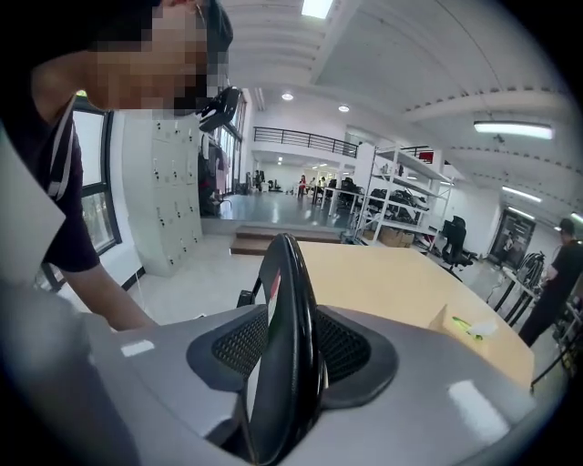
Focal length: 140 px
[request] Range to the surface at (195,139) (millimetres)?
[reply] 1323 mm
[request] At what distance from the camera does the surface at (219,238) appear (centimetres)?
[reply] 225 cm
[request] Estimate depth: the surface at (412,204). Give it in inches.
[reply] 76 in
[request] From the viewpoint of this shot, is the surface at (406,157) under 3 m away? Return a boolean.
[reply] True
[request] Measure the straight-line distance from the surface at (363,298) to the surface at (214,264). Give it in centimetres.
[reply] 171 cm
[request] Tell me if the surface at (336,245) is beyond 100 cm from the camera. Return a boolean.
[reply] False
